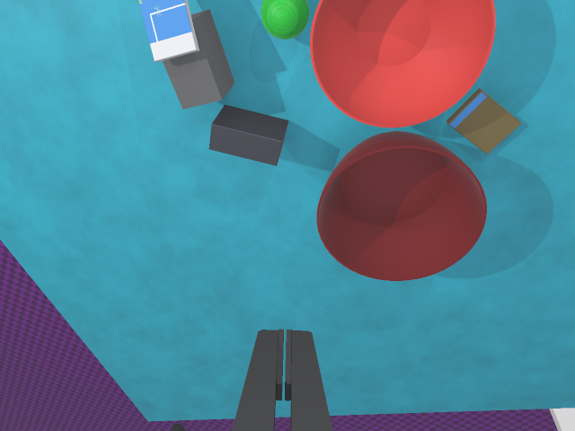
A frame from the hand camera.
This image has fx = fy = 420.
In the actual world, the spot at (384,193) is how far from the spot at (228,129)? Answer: 196 millimeters
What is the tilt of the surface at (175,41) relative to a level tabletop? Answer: 20 deg
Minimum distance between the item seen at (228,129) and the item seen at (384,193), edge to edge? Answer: 52 millimeters
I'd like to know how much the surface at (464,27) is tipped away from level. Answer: 53 deg
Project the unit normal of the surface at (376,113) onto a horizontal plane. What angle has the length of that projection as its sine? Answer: 63 deg
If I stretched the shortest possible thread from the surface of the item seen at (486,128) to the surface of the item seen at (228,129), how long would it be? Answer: 163 millimeters
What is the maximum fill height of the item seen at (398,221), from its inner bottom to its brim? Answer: 78 millimeters
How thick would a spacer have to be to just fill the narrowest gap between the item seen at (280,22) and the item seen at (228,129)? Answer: 84 millimeters
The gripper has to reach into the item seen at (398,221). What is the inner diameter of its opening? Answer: 157 millimeters
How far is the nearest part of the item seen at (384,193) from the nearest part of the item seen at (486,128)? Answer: 21 millimeters
